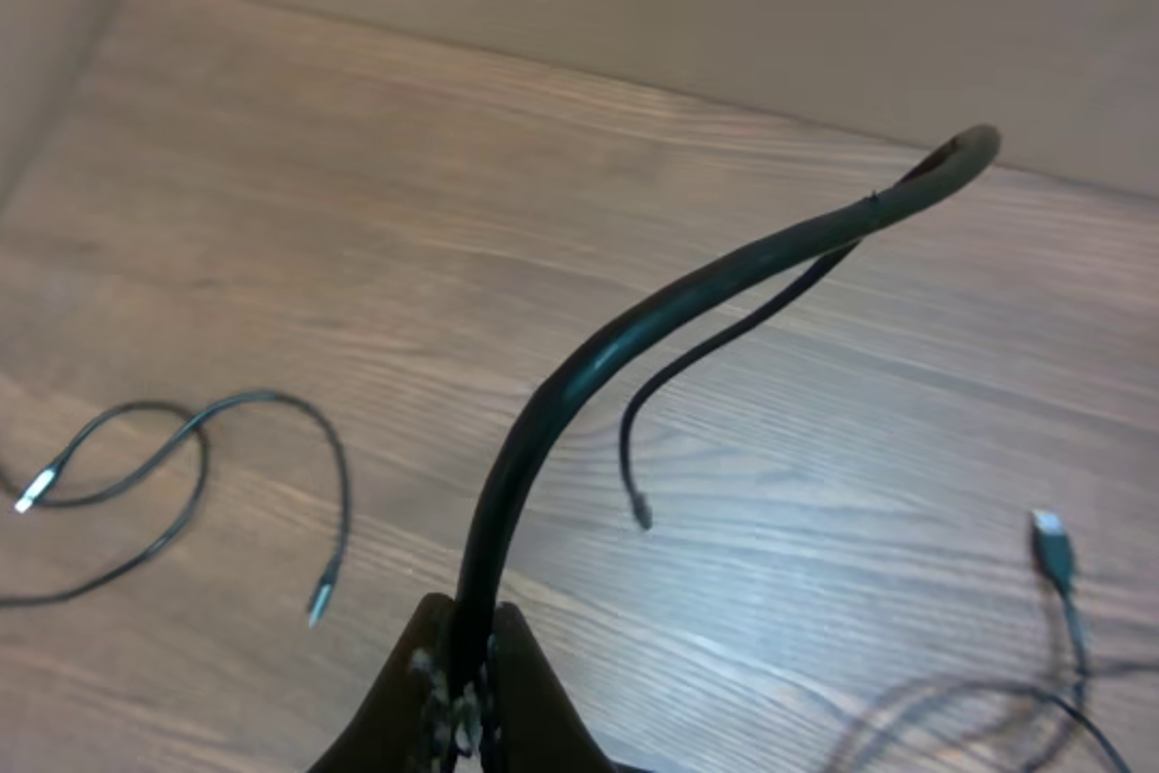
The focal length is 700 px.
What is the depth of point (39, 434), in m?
0.516
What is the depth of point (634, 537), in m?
0.446
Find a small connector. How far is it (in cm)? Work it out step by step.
Position in the image: (1054, 559)
Endpoints: (1045, 512), (1061, 592)
Apparent size = sqrt((1061 - 1045)^2 + (592 - 512)^2) = 82 px
Physical size ≈ 4.7 cm
Distance from the camera = focal length * physical size / apparent size = 700 * 4.7 / 82 = 40.1 cm
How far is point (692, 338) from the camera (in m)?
0.476
